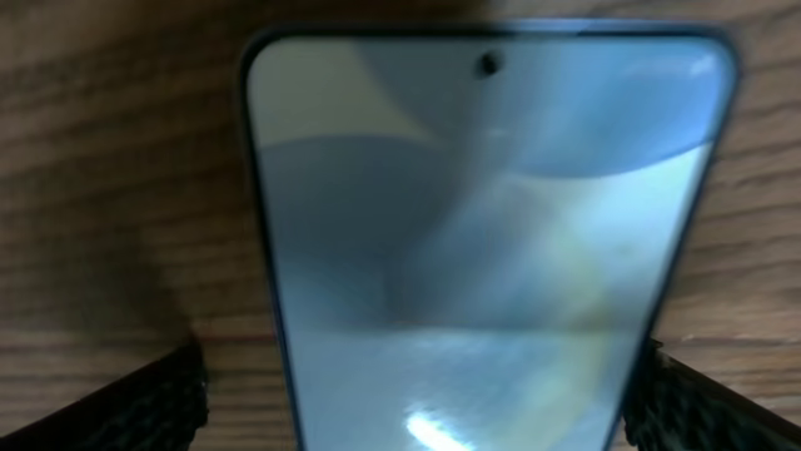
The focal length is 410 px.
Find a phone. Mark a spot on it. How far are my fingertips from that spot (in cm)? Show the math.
Where the fingertips would meet: at (397, 370), depth ≈ 9.5 cm
Phone: at (479, 155), depth ≈ 7.2 cm
Ahead = object depth − fingertip depth = 7.2 − 9.5 = -2.3 cm
Right of the fingertips ≈ 1.5 cm
Down from the fingertips ≈ -4.6 cm
Straight-line distance = √(ahead² + right² + down²) = √((-2.3)² + 1.5² + (-4.6)²) = 5.4 cm
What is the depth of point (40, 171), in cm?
7.6
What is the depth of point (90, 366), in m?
0.098
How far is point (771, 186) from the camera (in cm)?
7.8
